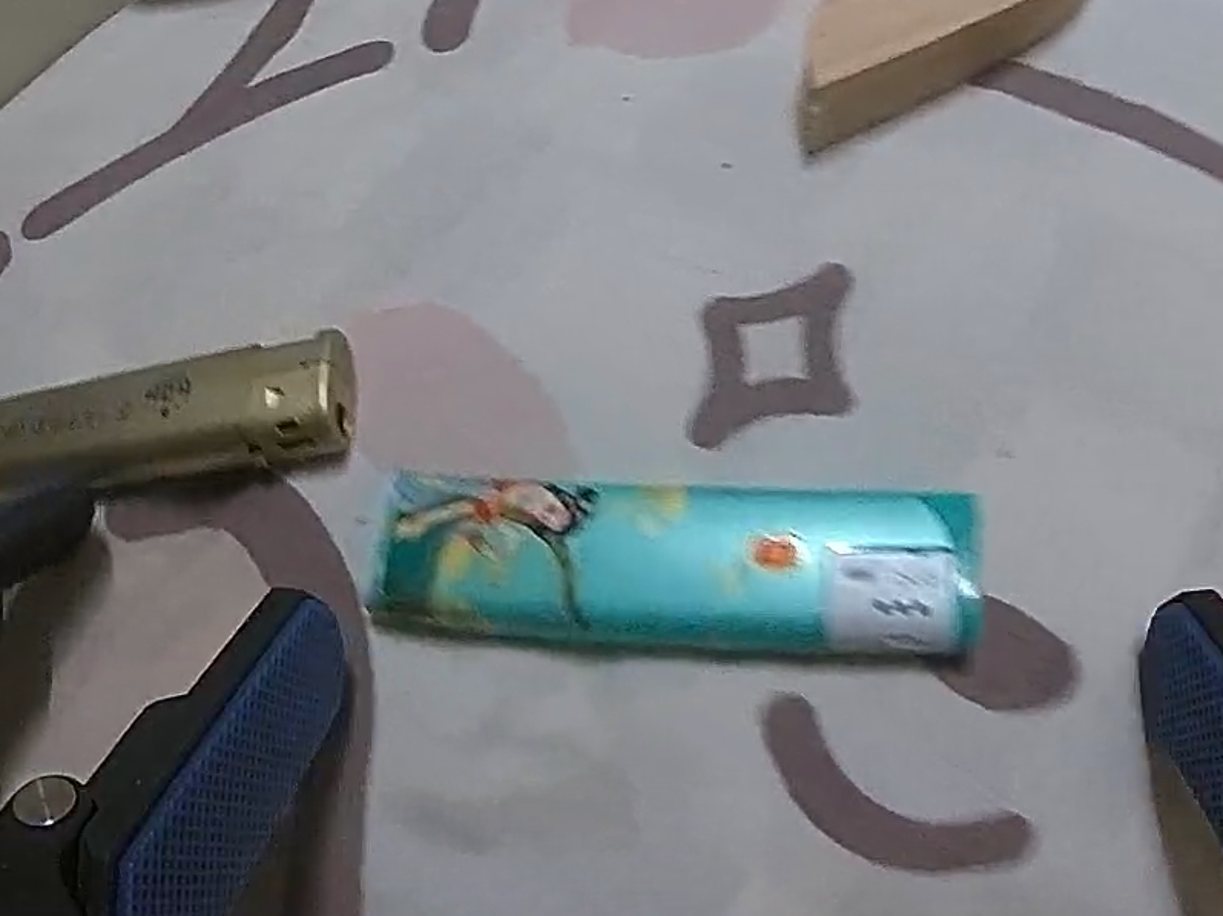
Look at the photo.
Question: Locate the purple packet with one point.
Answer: The camera can't see the purple packet from here.

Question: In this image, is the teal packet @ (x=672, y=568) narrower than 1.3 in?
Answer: yep

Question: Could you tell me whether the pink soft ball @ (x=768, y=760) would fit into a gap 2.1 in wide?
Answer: No pink soft ball in view, so I can't say.

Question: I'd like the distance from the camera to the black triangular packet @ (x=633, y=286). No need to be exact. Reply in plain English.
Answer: I don't see the black triangular packet anywhere in the frame.

